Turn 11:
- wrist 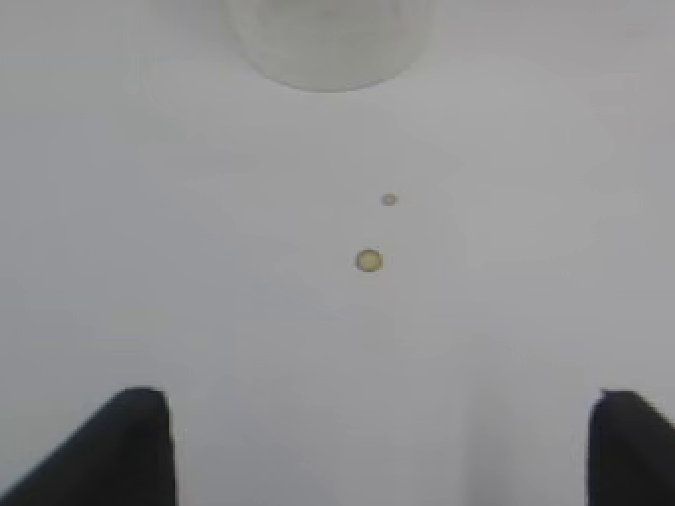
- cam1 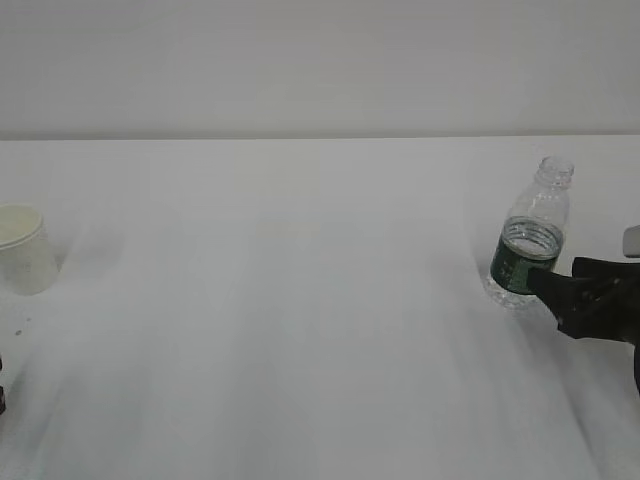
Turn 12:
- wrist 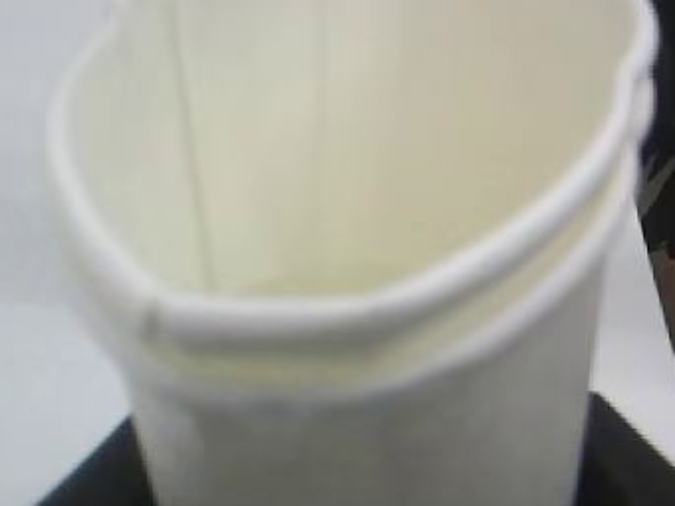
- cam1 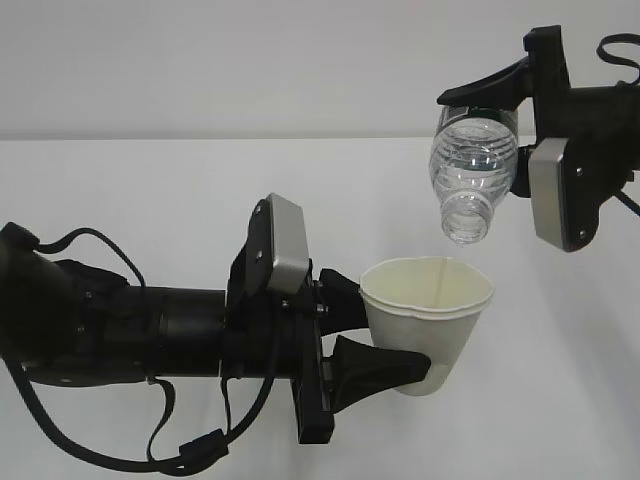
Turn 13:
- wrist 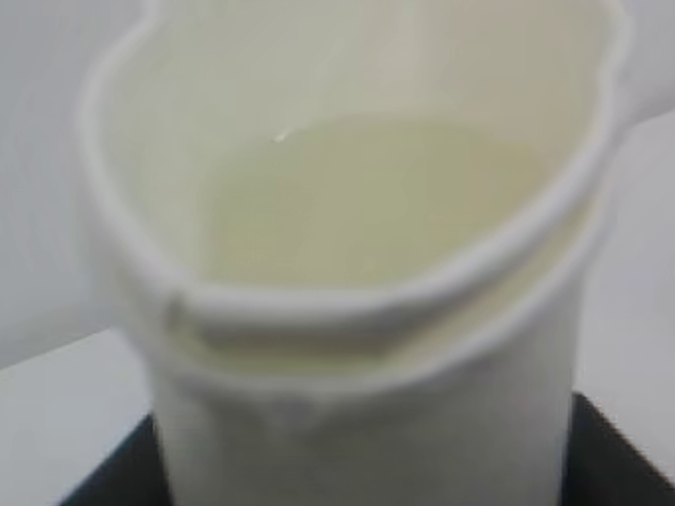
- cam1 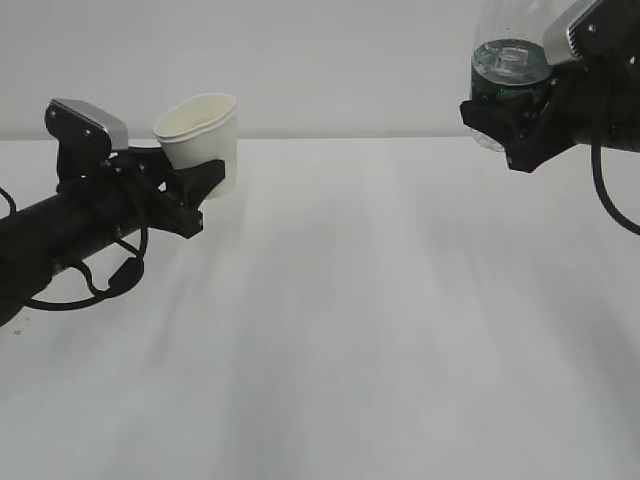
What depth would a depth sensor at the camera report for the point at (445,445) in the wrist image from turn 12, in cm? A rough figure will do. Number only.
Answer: 8
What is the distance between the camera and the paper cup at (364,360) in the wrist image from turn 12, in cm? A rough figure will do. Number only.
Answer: 7
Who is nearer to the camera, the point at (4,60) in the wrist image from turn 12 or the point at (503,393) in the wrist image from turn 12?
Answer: point at (503,393) in the wrist image from turn 12
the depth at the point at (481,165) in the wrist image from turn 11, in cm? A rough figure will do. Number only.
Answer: 23
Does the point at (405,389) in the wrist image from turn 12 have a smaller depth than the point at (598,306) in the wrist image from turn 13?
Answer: Yep
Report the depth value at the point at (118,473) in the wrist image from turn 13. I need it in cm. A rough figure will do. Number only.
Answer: 10
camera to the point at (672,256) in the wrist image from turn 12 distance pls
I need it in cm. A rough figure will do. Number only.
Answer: 148
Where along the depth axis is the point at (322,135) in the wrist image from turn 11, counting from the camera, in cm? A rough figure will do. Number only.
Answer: 24
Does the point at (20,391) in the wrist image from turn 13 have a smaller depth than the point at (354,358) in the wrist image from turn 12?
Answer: Nope
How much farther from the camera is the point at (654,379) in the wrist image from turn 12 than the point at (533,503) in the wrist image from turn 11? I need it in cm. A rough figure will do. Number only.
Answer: 15
